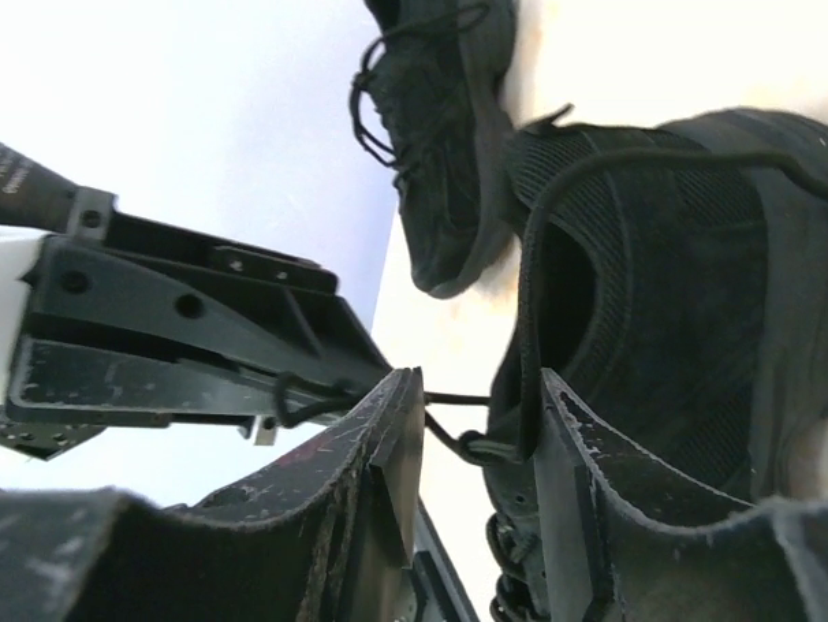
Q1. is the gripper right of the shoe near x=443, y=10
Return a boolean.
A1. True

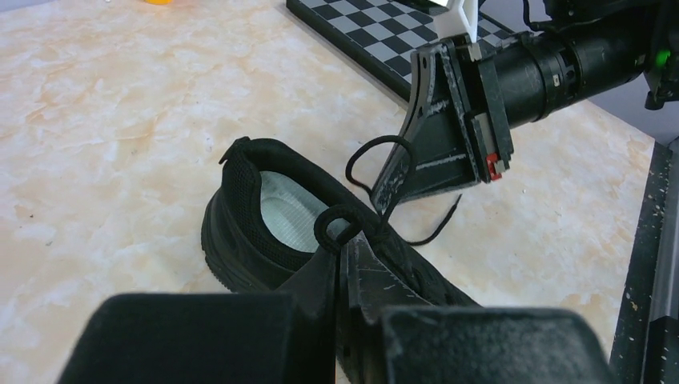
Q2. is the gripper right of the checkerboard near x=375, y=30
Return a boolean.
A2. False

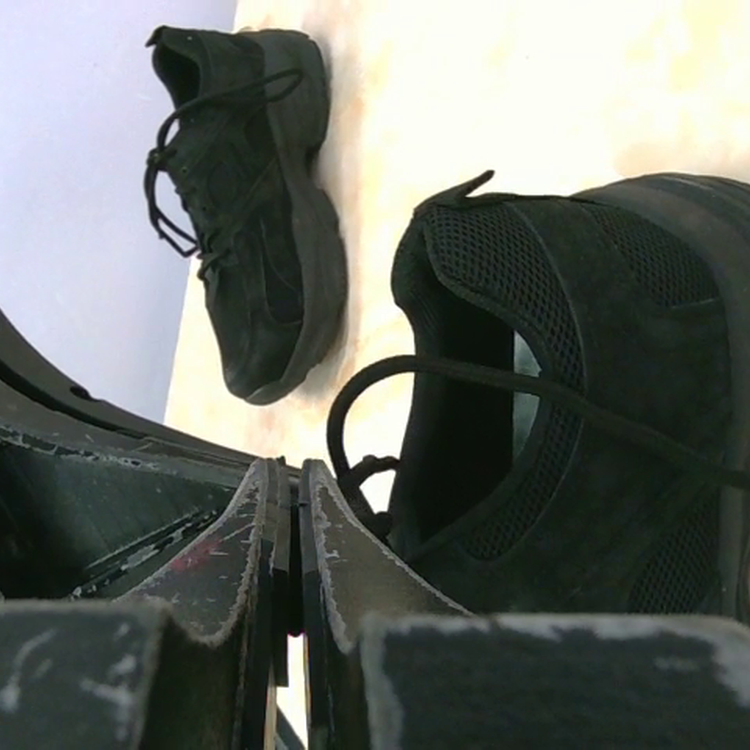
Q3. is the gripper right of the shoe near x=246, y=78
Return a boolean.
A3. True

